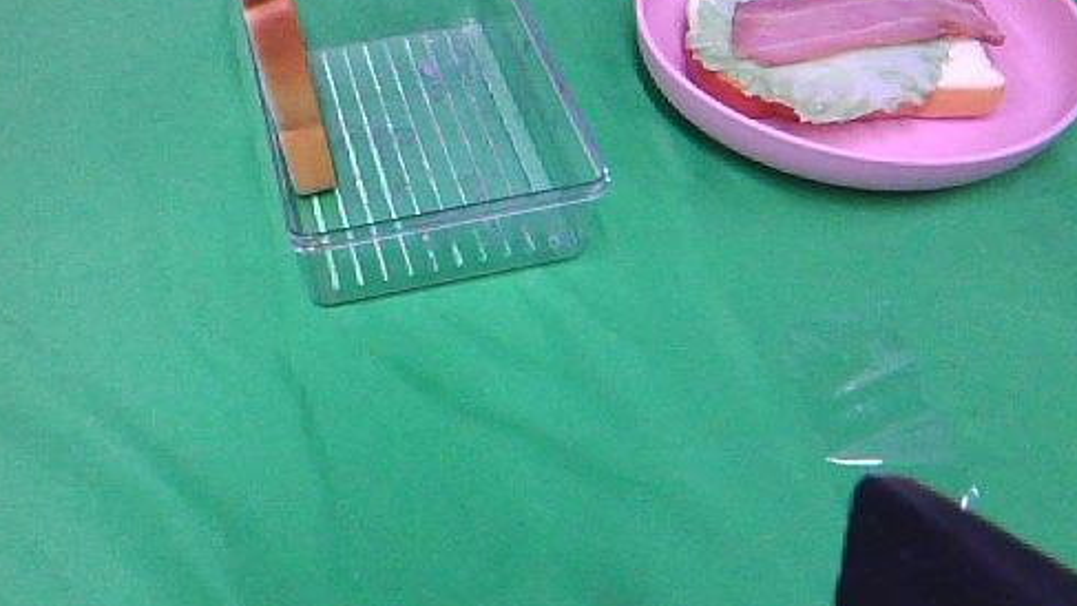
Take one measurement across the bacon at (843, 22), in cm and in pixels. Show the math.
Real size ~ 11.9 cm
Edge pixels: (733, 34), (982, 9)
Apparent size = sqrt((982 - 733)**2 + (34 - 9)**2) = 250 px
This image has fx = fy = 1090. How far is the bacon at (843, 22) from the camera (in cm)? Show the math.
Depth = focal length * real size / apparent size = 1090 * 11.9 / 250 = 51.9 cm
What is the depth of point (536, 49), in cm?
49.9
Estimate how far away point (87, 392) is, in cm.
43.7
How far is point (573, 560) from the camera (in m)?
0.38
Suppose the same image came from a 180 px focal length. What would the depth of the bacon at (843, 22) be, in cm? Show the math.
Depth = focal length * real size / apparent size = 180 * 11.9 / 250 = 8.6 cm
